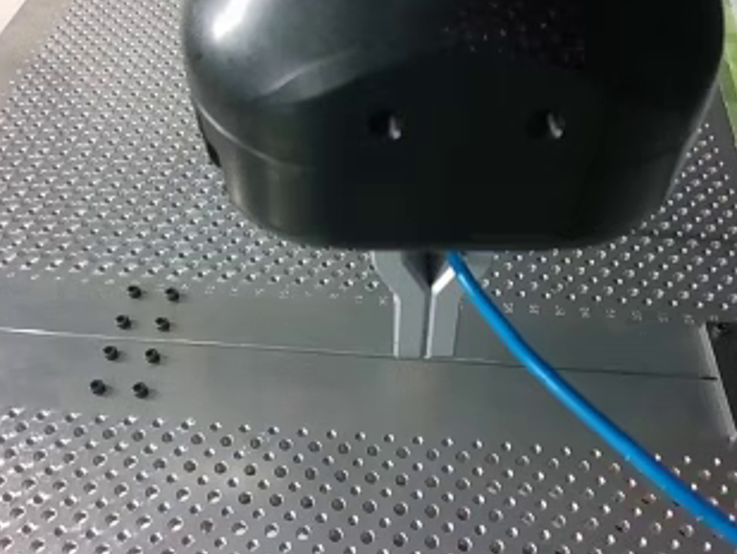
the surface at (358, 335) z distance from camera: 0.552 meters
camera depth of the surface at (91, 41): 0.823 meters
d(the surface at (604, 485), the surface at (330, 280)): 0.258 meters
measured depth of the surface at (707, 304): 0.578 meters
depth at the surface at (497, 524): 0.453 meters
the surface at (604, 485) z distance from camera: 0.472 meters
range to the surface at (618, 314): 0.570 meters
